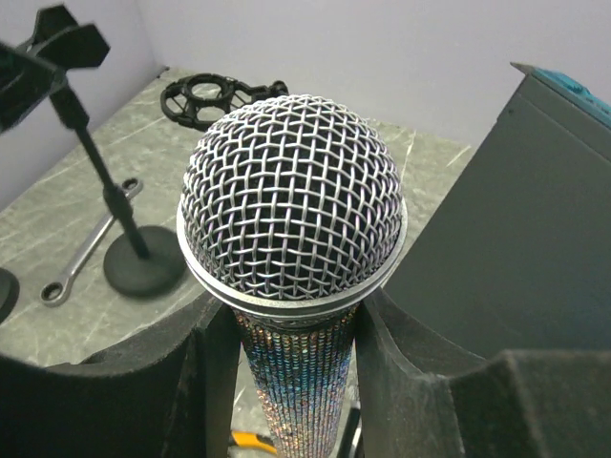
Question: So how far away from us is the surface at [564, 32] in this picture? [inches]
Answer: ~19.3 inches

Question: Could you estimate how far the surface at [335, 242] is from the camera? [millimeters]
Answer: ~81 millimeters

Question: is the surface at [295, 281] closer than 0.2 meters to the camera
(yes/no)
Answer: yes

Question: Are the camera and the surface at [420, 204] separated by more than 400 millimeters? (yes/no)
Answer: yes

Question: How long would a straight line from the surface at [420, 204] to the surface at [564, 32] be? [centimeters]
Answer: ~27.5 centimeters

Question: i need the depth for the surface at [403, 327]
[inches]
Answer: ~3.6 inches

